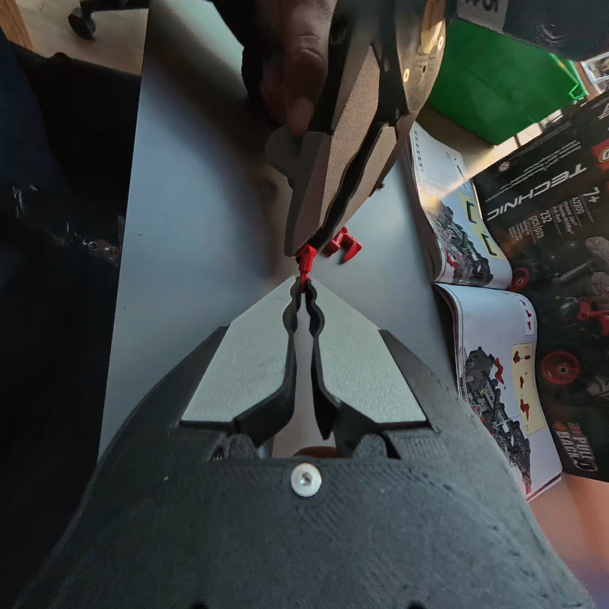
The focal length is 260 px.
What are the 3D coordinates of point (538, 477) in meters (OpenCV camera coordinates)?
(0.210, 0.155, 0.229)

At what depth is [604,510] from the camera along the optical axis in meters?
0.265

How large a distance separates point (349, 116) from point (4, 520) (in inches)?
9.91

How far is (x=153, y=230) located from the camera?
0.138 metres

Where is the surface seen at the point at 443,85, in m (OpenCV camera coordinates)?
(0.172, -0.270, 0.315)

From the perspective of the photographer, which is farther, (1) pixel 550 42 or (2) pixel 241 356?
(1) pixel 550 42

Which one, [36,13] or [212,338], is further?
[36,13]

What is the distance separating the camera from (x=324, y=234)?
154mm

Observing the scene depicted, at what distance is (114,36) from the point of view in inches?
35.32

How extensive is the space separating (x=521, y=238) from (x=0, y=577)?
1.561ft

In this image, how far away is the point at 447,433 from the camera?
0.062 m

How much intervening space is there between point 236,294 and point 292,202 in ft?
0.198

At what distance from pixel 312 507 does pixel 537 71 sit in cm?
48.6

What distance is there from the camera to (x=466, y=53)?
28.0 cm

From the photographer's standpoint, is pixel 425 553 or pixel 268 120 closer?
pixel 425 553

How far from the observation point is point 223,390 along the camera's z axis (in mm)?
72

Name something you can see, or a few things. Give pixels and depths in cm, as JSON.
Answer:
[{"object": "open instruction booklet", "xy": [478, 296], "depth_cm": 23.9}, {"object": "black set box", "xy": [543, 230], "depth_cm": 26.5}, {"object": "counter", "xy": [197, 197], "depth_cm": 15.5}]

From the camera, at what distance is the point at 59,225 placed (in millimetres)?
134
